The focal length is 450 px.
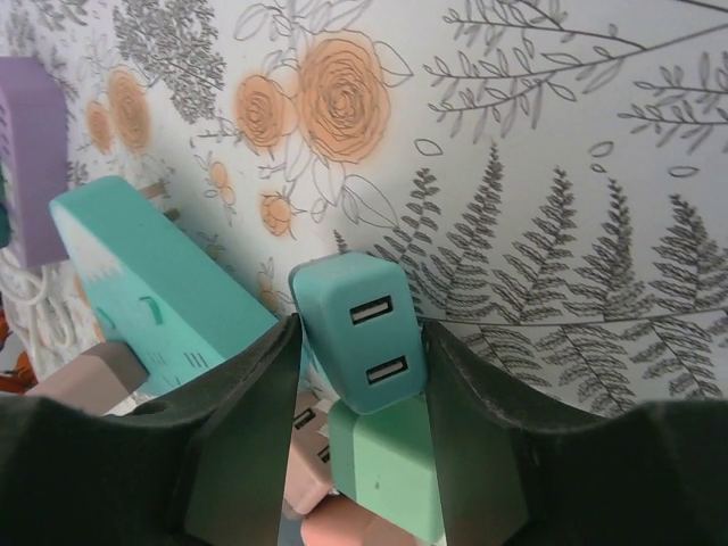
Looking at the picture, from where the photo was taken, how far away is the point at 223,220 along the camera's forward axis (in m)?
0.21

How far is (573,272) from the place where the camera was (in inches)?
4.57

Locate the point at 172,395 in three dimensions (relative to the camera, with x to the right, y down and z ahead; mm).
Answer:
(-37, 23, 84)

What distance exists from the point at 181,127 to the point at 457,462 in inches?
7.43

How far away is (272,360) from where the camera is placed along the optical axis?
10.5 centimetres

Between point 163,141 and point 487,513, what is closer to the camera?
point 487,513

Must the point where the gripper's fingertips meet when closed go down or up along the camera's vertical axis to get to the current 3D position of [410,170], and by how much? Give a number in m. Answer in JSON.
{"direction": "up", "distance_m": 0.050}

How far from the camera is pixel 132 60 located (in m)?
0.21

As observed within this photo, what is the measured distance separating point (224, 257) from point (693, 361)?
188 millimetres

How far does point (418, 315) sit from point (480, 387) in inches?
2.62

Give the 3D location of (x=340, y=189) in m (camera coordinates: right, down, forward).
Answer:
(-0.009, -0.029, 0.158)

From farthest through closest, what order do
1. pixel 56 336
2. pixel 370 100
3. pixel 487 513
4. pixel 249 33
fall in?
pixel 56 336 → pixel 249 33 → pixel 370 100 → pixel 487 513

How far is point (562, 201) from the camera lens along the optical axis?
112mm

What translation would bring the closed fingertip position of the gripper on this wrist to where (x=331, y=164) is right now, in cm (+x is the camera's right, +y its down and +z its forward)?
(-1.0, -5.7, 0.7)

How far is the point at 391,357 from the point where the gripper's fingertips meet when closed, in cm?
2.1

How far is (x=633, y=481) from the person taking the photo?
37 millimetres

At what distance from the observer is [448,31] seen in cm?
11.6

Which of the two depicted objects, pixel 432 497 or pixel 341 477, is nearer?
pixel 432 497

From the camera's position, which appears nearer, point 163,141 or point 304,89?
point 304,89

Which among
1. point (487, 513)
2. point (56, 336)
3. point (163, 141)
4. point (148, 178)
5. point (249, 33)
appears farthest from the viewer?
point (56, 336)

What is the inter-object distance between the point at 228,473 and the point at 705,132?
0.366ft

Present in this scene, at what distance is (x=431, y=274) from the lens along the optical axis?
145mm

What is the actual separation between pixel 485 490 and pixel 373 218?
3.90 inches

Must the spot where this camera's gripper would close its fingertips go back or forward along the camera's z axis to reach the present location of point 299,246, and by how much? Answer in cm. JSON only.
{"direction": "forward", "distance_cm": 3.2}

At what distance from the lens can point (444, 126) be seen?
4.95 inches

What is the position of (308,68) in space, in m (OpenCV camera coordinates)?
(-0.019, -0.068, 0.149)

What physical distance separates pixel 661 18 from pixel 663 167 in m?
0.03
